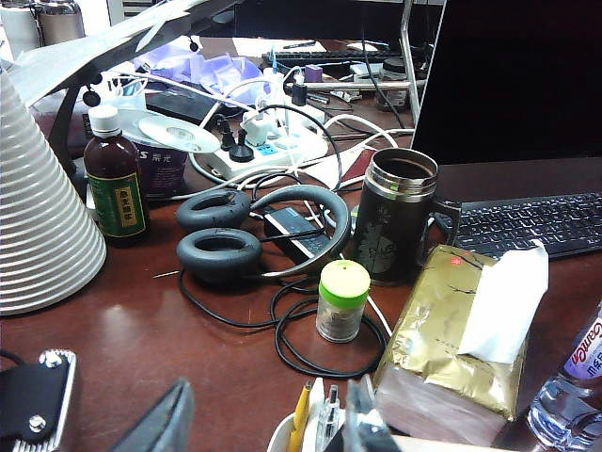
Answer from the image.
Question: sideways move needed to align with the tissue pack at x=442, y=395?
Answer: 0.111 m right

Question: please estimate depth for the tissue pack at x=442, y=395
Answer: 0.334 m

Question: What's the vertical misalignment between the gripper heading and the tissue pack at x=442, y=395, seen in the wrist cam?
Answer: 0.206 m down

